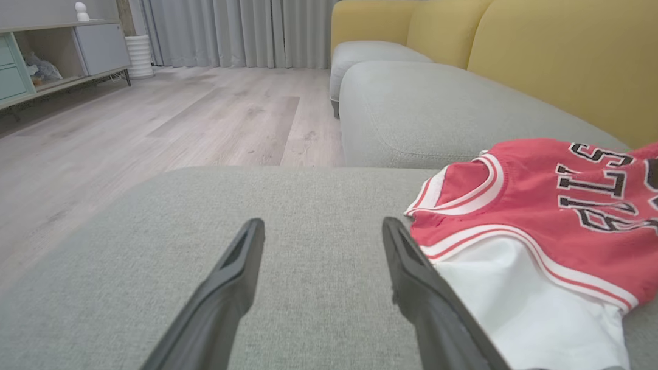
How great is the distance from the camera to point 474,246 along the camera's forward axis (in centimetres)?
21.1

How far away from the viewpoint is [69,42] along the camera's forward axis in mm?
1938

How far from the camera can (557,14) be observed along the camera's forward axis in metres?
0.929

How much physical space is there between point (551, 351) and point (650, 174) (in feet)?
0.790

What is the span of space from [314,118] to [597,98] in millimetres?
1336

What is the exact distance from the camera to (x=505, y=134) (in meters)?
0.594

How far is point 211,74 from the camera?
303.0 centimetres

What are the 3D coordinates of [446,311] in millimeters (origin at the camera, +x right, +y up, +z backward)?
(28, -30, -68)

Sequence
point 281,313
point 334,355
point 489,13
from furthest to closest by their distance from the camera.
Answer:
1. point 489,13
2. point 281,313
3. point 334,355

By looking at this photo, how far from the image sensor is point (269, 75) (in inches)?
120.09

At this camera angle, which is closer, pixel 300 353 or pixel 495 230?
pixel 300 353

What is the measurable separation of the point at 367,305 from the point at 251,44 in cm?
370.2

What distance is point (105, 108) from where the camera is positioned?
76.49 inches

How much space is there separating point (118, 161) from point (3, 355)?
131.4 cm

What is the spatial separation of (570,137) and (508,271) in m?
0.567

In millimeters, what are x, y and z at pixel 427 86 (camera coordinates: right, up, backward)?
(292, 292, -908)

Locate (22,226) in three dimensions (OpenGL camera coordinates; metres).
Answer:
(-0.960, -0.126, -0.867)

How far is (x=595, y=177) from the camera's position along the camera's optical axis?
0.964 ft

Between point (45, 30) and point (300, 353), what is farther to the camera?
point (45, 30)

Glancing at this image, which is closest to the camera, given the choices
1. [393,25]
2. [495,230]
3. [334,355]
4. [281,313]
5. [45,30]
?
[334,355]

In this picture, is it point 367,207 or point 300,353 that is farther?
point 367,207

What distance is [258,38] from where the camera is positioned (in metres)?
3.369

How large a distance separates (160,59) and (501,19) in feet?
11.431
